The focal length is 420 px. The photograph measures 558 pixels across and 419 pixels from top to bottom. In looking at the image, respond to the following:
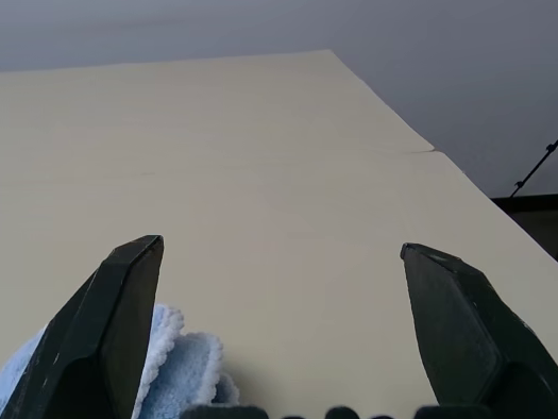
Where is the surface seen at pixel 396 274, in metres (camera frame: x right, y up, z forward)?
(0.082, -0.046, 0.297)

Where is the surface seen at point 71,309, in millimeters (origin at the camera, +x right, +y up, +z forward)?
(-42, -20, 81)

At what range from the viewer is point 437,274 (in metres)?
0.10

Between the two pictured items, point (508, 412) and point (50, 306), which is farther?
point (50, 306)

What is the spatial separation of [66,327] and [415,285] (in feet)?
0.28

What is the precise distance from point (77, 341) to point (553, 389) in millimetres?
81

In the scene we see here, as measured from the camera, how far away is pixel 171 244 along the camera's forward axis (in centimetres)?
31.7

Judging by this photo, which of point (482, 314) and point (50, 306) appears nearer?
point (482, 314)

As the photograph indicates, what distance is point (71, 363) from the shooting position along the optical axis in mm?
68

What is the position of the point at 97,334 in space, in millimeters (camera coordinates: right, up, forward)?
(-33, -23, 74)

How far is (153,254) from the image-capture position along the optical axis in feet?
0.36

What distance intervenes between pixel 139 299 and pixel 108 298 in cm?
1.5

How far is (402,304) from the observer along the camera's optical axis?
0.28 metres

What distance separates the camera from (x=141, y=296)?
0.10 m

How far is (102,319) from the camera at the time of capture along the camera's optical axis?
0.08 metres

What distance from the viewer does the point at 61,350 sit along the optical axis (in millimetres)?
70

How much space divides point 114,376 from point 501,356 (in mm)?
71

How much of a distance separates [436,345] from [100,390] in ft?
0.24

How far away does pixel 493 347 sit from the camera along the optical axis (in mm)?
77
